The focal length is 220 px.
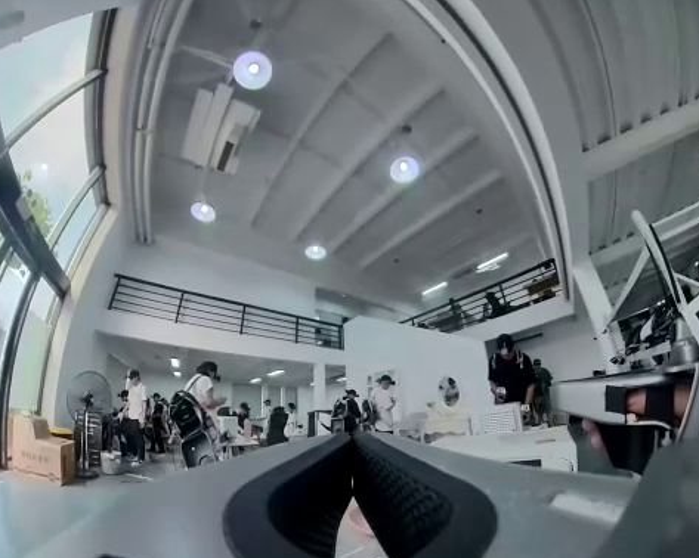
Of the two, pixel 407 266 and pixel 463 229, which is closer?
pixel 463 229

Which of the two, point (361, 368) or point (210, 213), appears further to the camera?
point (361, 368)

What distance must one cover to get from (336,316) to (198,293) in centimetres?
391.2

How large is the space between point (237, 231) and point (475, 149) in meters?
5.904

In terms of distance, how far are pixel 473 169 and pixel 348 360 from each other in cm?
567.8

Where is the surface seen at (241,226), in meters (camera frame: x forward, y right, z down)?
(5.561, -2.778, -1.424)

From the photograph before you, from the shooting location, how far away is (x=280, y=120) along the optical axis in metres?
3.768

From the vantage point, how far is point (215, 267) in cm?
496.4

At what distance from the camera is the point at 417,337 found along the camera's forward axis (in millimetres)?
4604

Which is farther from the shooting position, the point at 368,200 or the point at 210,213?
the point at 368,200

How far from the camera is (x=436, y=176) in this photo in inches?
191.08

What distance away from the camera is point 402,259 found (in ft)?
22.961

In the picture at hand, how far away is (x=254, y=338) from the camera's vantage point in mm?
4855

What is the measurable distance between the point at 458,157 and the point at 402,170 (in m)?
1.608

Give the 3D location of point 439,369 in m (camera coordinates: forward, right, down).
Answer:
(3.948, 1.782, 1.742)

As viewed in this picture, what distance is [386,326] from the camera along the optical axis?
535.6 cm

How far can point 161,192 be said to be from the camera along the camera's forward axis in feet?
13.630

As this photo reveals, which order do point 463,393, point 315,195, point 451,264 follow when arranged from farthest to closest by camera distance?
point 451,264 → point 315,195 → point 463,393

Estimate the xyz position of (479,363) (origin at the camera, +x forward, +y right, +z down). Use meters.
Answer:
(3.512, 2.378, 1.476)

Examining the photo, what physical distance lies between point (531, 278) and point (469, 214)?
2248 millimetres

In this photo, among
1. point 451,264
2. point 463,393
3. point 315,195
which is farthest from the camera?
point 451,264

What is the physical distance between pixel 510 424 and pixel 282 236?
6236mm

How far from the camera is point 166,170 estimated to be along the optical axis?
3.812 metres
